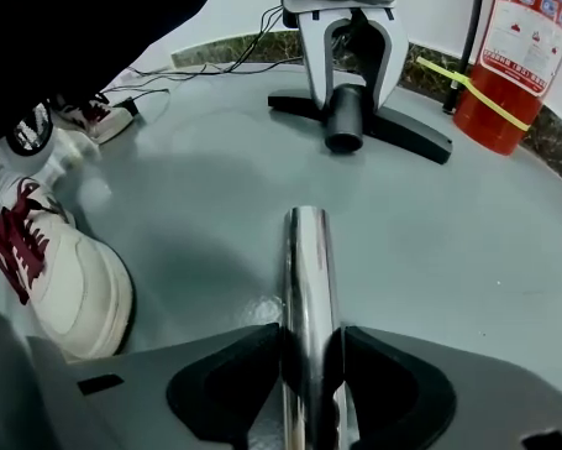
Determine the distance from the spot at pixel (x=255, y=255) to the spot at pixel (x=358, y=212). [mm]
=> Best guess: 97 mm.
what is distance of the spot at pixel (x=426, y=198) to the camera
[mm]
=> Depth: 154 mm.
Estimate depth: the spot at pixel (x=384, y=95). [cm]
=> It's about 15.7 cm away.
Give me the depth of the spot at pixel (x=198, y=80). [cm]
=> The depth is 51.9 cm.
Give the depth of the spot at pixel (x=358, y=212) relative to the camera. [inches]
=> 6.2 in.
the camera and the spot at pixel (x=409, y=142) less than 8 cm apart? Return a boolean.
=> False
